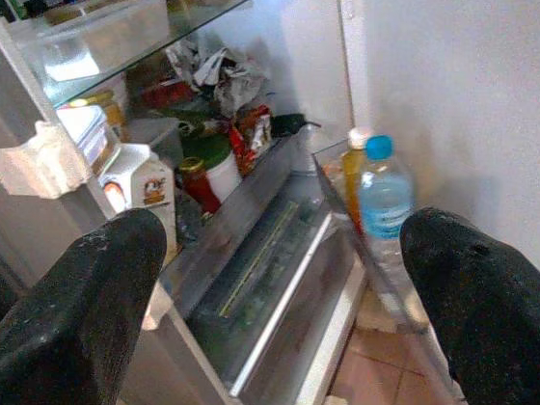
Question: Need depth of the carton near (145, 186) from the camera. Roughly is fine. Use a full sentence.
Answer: The photo places the carton near (145, 186) at a depth of 0.50 m.

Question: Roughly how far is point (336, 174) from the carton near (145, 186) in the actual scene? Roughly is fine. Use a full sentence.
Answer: Taking depth into account, point (336, 174) and the carton near (145, 186) are 0.34 m apart.

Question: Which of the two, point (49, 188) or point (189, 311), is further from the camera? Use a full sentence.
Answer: Comparing point (189, 311) and point (49, 188), the more distant object is point (189, 311).

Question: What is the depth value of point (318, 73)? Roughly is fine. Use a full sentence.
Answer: Point (318, 73) lies at roughly 0.72 m from the camera.

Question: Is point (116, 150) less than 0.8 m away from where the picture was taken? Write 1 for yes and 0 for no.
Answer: 1

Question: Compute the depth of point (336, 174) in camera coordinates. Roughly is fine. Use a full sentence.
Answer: In camera coordinates, point (336, 174) has a depth of 0.69 m.

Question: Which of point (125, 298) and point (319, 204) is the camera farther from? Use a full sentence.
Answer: In this photo, of point (125, 298) and point (319, 204), the more distant one is point (319, 204).

